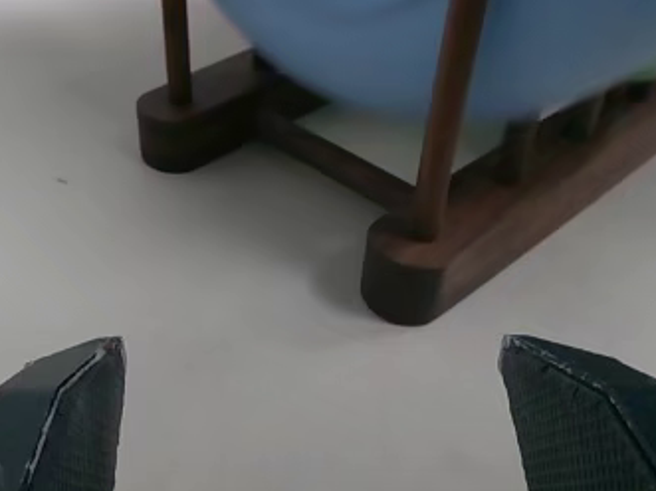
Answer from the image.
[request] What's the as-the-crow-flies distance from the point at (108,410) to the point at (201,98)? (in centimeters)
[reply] 16.8cm.
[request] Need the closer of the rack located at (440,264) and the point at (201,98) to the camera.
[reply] The rack located at (440,264).
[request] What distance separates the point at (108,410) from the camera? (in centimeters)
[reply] 9.1cm.
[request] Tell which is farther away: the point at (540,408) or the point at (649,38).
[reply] The point at (649,38).
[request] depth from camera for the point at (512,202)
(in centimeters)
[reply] 21.2cm.
